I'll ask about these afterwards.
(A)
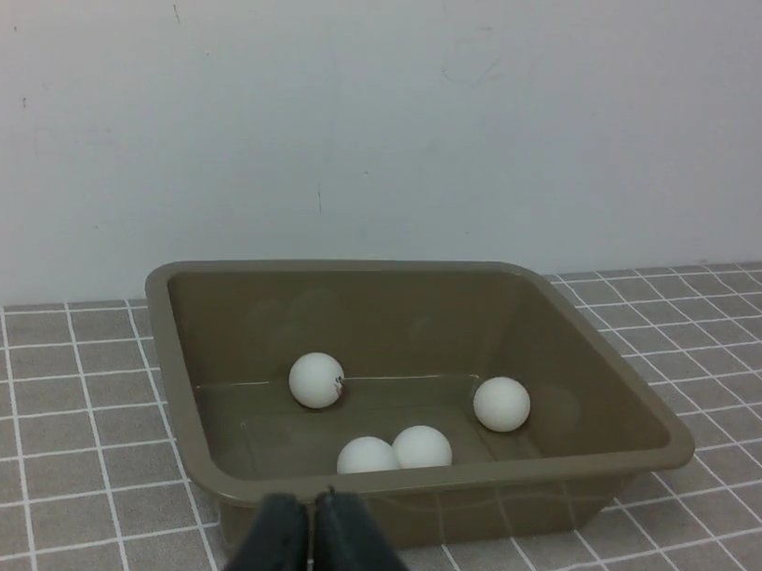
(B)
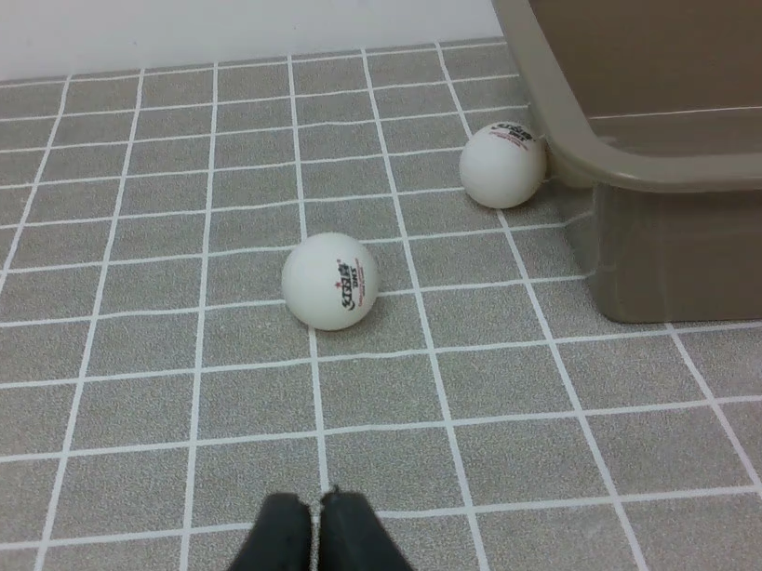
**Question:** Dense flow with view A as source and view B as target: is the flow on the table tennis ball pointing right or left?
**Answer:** Left.

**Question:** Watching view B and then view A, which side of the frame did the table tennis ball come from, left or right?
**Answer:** Left.

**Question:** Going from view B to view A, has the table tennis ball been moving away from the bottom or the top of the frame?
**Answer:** The top.

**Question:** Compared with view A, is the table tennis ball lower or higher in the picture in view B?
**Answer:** Higher.

